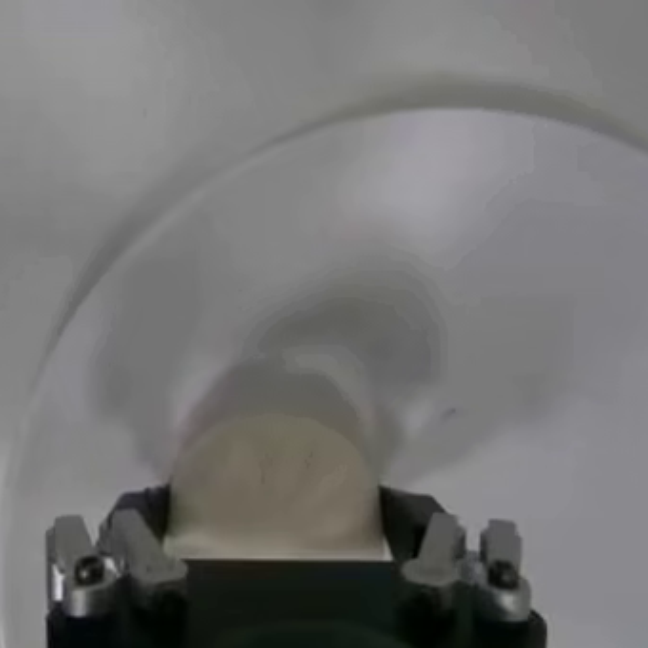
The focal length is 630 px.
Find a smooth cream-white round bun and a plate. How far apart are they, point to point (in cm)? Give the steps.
Smooth cream-white round bun: pixel (273, 485), depth ≈ 21.8 cm
Plate: pixel (578, 347), depth ≈ 23.5 cm
Offset across the image ≈ 12.6 cm
Depth offset = 23.5 - 21.8 = 1.7 cm
Distance = √(offset across the image² + depth offset²) = √(12.6² + 1.7²) = 12.7 cm
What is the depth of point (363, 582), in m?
0.156
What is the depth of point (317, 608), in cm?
14.5
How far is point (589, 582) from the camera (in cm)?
23.8
